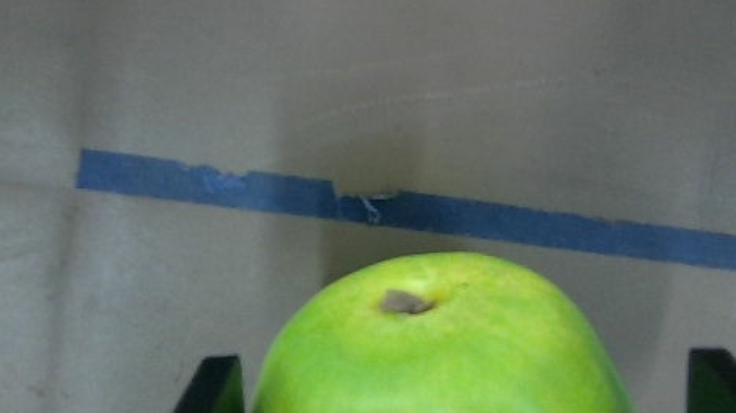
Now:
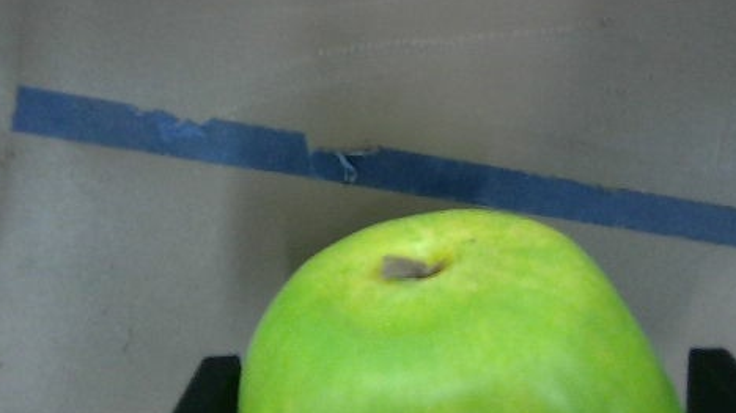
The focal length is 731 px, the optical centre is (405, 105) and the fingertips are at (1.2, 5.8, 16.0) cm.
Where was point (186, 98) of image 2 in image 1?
[227, 153]
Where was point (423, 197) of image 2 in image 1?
[439, 234]
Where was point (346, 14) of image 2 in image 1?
[365, 74]
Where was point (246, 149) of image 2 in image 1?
[280, 197]
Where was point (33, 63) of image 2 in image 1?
[94, 129]
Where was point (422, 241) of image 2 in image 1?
[425, 279]
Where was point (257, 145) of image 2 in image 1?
[290, 192]
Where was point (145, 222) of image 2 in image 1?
[193, 264]
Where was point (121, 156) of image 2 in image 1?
[171, 207]
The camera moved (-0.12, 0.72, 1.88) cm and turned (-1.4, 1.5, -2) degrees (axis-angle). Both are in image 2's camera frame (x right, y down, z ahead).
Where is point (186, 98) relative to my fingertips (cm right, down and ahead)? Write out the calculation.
Match in image 1: (227, 153)
Lens distortion: small
Without the rotation = (227, 153) rotated by (1.4, -1.5, 2) degrees = (206, 129)
Parallax in y = 129 - 98 = 31 px
Pixels from centre = 129 - 105 = 24 px
Depth = (focal length * move down - pixels from centre * move ahead) / parallax = (731 * 0.72 - 24 * 1.88) / 31 = (526.32 - 45.12) / 31 = 481.2 / 31 = 15.5 cm
Right of the camera = (x - centre x) * depth / focal length = (186 - 405) * 15.5 / 731 = -4.6 cm
Down from the camera = (y - centre y) * depth / focal length = (98 - 105) * 15.5 / 731 = -0.1 cm
From the fingertips = (right, down, depth) - fingertips = (-4.6, -0.1, 15.5) - (1.2, 5.8, 16.0) = (-5.8, -5.9, -0.5) cm
Between the fingers? no
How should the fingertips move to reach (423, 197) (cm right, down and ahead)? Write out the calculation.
Match in image 1: (439, 234)
Lens distortion: small
Without the rotation = (439, 234) rotated by (1.4, -1.5, 2) degrees = (416, 216)
Parallax in y = 216 - 197 = 19 px
Pixels from centre = 216 - 105 = 111 px
Depth = (focal length * move down - pixels from centre * move ahead) / parallax = (731 * 0.72 - 111 * 1.88) / 19 = (526.32 - 208.68) / 19 = 317.64 / 19 = 16.7 cm
Right of the camera = (x - centre x) * depth / focal length = (423 - 405) * 16.7 / 731 = 0.4 cm
Down from the camera = (y - centre y) * depth / focal length = (197 - 105) * 16.7 / 731 = 2.1 cm
From the fingertips = (right, down, depth) - fingertips = (0.4, 2.1, 16.7) - (1.2, 5.8, 16.0) = (-0.8, -3.7, 0.7) cm
Between the fingers? no
